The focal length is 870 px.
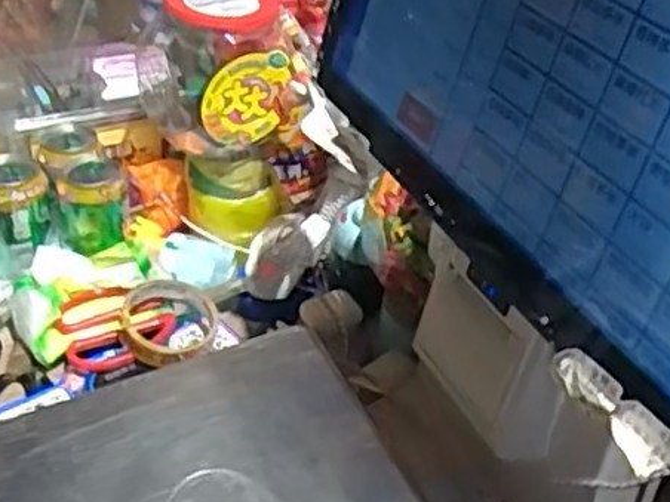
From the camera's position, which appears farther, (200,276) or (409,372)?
(200,276)

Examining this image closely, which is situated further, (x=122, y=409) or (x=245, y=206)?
(x=245, y=206)

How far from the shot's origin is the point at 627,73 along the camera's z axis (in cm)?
37.7

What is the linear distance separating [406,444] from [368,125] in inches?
11.29

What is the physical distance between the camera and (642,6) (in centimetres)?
36.6

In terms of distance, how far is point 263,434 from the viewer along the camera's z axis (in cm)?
65.0

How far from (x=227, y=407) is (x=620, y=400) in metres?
0.35

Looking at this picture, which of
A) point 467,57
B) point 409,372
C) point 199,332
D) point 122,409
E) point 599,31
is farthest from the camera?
point 199,332

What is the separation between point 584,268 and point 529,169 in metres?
0.06

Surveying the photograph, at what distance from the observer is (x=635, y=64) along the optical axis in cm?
37.2

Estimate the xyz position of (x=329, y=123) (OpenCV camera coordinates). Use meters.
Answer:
(-0.004, -0.089, 0.603)

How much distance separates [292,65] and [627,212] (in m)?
0.50

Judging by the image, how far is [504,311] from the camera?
1.737 ft

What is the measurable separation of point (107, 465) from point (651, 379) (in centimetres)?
39.0

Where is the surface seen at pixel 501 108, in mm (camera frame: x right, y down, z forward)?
(88, -75, 450)

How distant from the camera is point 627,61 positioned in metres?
0.38

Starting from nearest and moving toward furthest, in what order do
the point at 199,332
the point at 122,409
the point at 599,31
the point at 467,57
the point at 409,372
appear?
the point at 599,31 < the point at 467,57 < the point at 122,409 < the point at 409,372 < the point at 199,332

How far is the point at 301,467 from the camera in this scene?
2.058 feet

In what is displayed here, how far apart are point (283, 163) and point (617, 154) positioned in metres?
0.66

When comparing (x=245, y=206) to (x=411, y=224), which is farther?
(x=245, y=206)

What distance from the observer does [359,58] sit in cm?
57.3

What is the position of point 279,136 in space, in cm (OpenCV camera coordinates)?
(-6.2, -12.9, 97.8)

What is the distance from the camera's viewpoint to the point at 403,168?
53.2cm
